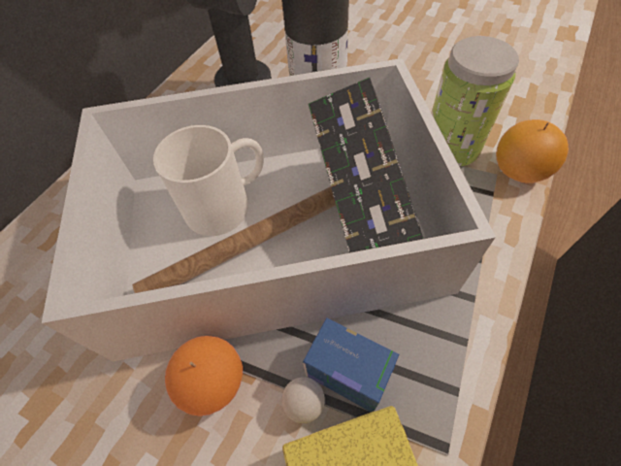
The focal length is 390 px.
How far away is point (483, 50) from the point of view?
0.432 m

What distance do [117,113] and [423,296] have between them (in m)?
0.403

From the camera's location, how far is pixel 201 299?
32.8 centimetres

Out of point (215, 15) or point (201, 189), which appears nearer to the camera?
point (201, 189)

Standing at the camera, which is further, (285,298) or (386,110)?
(386,110)

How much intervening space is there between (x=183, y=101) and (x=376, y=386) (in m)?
0.370

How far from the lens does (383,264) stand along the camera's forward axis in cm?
33.7

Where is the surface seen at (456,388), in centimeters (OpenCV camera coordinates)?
(14.3, 15.3, 38.2)

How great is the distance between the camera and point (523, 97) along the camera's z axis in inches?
23.77

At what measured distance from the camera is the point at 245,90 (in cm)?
45.7

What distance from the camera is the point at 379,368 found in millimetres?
338

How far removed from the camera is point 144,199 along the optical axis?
20.60 inches

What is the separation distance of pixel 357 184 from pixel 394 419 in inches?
8.57

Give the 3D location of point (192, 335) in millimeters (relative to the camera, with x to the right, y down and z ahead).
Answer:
(-119, 103, 392)

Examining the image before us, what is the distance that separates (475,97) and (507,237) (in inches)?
6.70

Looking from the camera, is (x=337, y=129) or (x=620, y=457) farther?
(x=620, y=457)

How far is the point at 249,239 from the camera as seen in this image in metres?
0.455
